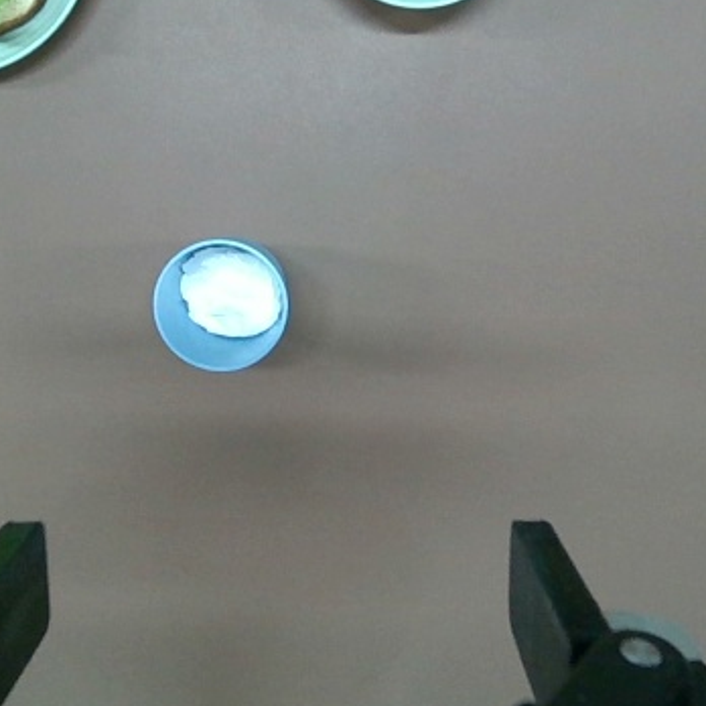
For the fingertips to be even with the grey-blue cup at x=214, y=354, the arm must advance 37.2 cm.
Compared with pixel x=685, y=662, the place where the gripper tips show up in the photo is higher.
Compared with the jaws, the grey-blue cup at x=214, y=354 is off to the left.
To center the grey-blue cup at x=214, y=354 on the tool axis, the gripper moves 7.0 cm left and 4.7 cm down.
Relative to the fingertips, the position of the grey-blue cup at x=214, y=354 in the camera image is higher.
